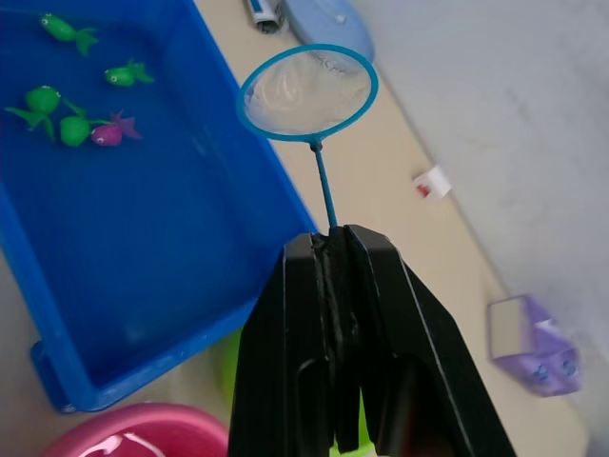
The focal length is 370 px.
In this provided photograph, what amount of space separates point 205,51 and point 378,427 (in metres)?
0.323

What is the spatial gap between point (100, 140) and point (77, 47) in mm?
91

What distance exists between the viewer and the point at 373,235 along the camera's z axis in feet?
0.268

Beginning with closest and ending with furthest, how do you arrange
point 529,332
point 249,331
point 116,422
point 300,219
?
point 249,331, point 116,422, point 300,219, point 529,332

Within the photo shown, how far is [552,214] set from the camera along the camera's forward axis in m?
0.589

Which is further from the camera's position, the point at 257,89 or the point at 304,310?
the point at 257,89

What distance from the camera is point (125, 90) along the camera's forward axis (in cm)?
32.0

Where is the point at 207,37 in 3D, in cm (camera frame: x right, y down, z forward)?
(-8.3, -15.5, 31.1)

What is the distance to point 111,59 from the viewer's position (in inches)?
12.65

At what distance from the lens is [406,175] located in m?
0.606

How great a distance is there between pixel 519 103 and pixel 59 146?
1.988 feet

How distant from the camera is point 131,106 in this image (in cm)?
31.9

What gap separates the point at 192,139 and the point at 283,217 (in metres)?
0.118

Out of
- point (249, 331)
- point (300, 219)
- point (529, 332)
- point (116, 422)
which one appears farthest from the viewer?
point (529, 332)

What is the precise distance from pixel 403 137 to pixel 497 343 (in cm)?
36.0

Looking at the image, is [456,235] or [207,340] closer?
[207,340]

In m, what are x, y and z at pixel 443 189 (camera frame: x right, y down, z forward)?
(0.227, -0.057, 0.627)

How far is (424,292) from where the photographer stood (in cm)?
6.7

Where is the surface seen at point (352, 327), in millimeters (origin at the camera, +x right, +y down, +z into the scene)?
(8, 18, 67)

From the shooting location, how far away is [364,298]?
0.068m

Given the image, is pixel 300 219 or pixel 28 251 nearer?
pixel 28 251

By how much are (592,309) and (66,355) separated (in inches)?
27.40

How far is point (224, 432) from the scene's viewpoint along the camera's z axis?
20.0cm
